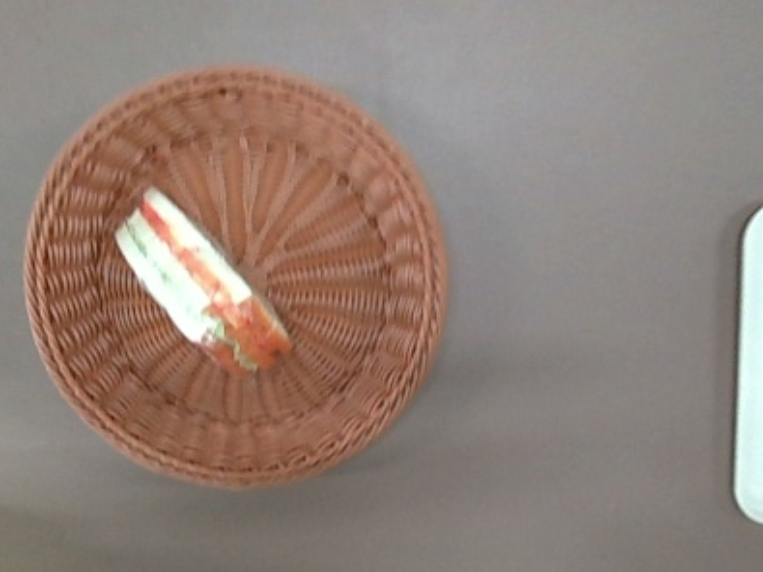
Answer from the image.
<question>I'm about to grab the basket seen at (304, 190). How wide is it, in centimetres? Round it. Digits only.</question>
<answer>29</answer>
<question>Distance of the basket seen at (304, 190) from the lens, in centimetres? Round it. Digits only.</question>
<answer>56</answer>
